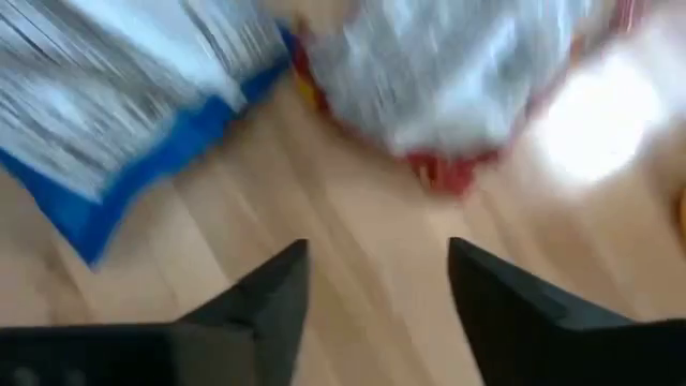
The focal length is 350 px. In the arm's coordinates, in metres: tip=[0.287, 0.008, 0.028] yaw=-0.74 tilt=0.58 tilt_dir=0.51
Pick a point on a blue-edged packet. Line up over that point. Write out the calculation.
Blue-edged packet: pixel (129, 118)
Spot straight below the gripper: (354, 253)
Gap right in the image ~ -0.082 m
Gap up in the image ~ 0.042 m
Image right, in the arm's axes = (cos(yaw), sin(yaw)) = (cos(-0.74), sin(-0.74)) = (0.738, -0.674)
Image up, in the arm's axes = (-sin(yaw), cos(yaw)) = (0.674, 0.738)
Move = gap right * image right + gap up * image up = -0.082 * (0.738, -0.674) + 0.042 * (0.674, 0.738) = (-0.032, 0.086) m
Goal = tip + move = (0.287, 0.008) + (-0.032, 0.086) = (0.255, 0.094) m
Distance to move = sqrt((-0.032)**2 + 0.086**2) = 0.092 m
Lined up before the move (within 0.02 m)? 0.092 >= 0.02, so no
